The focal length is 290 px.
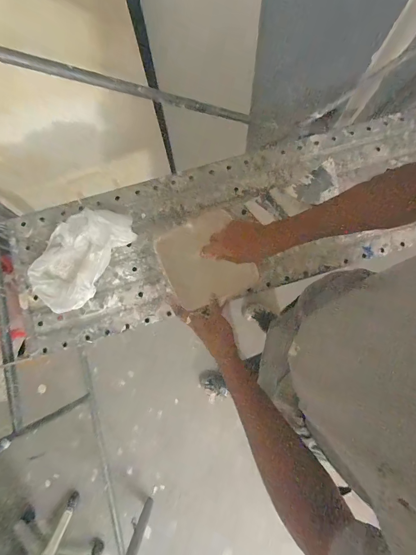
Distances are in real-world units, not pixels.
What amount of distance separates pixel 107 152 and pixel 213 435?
1.402 meters

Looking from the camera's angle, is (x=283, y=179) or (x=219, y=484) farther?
(x=219, y=484)

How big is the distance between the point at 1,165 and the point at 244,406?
0.919 meters

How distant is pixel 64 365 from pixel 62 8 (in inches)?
59.03

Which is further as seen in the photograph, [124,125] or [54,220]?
[124,125]

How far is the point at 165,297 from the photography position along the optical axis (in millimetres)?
714

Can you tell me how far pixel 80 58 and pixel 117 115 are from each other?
0.199m

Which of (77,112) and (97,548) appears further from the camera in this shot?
(97,548)

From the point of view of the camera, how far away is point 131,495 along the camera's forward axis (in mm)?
1220

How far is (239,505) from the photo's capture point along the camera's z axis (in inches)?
55.10

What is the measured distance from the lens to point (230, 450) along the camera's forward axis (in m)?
1.483

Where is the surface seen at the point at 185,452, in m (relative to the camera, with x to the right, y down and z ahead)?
(-0.111, 0.867, 1.422)

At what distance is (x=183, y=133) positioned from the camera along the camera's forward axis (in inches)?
36.51

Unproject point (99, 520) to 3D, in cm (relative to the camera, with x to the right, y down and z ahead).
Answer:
(-49.9, 111.4, 131.3)

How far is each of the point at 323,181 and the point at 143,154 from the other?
0.586m

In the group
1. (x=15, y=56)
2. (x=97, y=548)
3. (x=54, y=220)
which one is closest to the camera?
(x=15, y=56)

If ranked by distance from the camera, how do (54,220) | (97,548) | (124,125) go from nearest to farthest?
(54,220) → (124,125) → (97,548)

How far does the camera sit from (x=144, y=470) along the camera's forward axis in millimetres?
1305

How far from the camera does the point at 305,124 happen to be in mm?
781

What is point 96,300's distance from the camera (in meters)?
0.715

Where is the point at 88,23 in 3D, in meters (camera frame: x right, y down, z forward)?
(-0.247, -0.525, 0.592)

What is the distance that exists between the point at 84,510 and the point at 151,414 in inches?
19.89

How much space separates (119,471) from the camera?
4.098 feet
